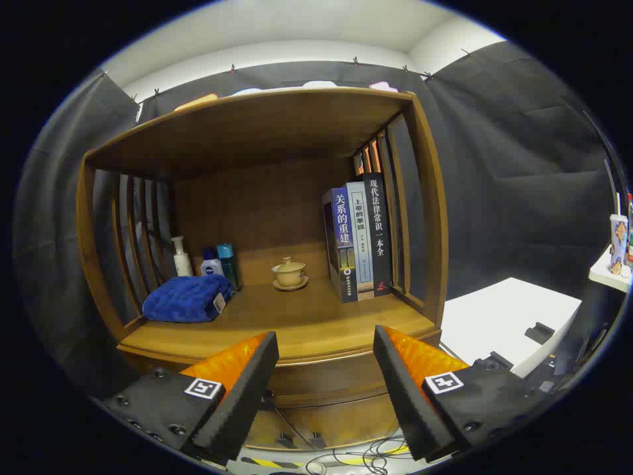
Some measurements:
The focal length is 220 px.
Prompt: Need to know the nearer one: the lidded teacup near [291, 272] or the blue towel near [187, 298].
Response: the blue towel

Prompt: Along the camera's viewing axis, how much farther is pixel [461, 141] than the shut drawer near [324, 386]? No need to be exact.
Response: 24 inches

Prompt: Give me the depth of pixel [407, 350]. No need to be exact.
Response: 4 inches

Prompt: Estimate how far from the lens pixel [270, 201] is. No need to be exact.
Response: 23 inches

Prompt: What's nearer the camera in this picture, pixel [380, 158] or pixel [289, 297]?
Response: pixel [380, 158]

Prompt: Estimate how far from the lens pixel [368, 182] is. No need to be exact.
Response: 16 inches

